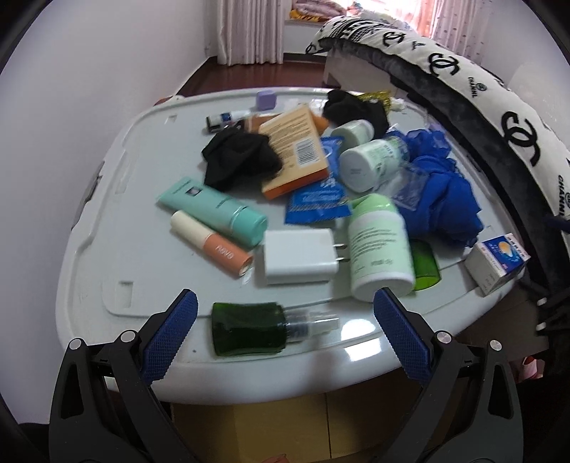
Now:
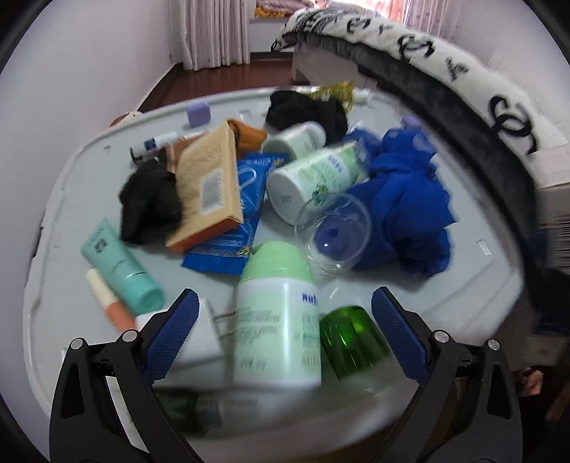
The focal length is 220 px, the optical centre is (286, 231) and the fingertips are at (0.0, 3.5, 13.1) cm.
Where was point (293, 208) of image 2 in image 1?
[360, 179]
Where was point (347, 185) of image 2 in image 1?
[396, 168]
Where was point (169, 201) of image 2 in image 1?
[271, 155]
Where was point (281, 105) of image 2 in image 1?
[338, 102]
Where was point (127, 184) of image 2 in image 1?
[209, 143]
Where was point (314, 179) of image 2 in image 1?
[377, 158]
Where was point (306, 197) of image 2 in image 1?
[373, 171]
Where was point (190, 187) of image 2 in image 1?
[282, 148]
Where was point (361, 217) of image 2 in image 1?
[408, 193]
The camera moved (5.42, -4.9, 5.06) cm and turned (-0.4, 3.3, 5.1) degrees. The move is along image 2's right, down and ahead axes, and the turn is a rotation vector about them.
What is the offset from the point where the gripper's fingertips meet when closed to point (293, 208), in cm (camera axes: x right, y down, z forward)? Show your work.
In image 1: (360, 179)
Lens distortion: too large to triangulate
Estimated depth ≈ 17.0 cm
Right of the camera = (x − centre x) × depth ÷ focal length = (293 − 286) × 17.0 ÷ 220 = 0.5 cm
Down from the camera = (y − centre y) × depth ÷ focal length = (208 − 231) × 17.0 ÷ 220 = -1.8 cm
From the fingertips = (right, down, depth) − fingertips = (0.5, -1.8, 17.0) − (0.0, 3.5, 13.1) = (0.5, -5.3, 3.9) cm
Would the fingertips close on that exact spot? no
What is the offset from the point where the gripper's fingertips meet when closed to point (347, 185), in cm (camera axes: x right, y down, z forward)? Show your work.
In image 1: (396, 168)
Lens distortion: too large to triangulate
Estimated depth ≈ 17.5 cm
Right of the camera ≈ 5.1 cm
Down from the camera ≈ -3.8 cm
From the fingertips = (right, down, depth) − fingertips = (5.1, -3.8, 17.5) − (0.0, 3.5, 13.1) = (5.1, -7.3, 4.4) cm
Would the fingertips close on that exact spot? no
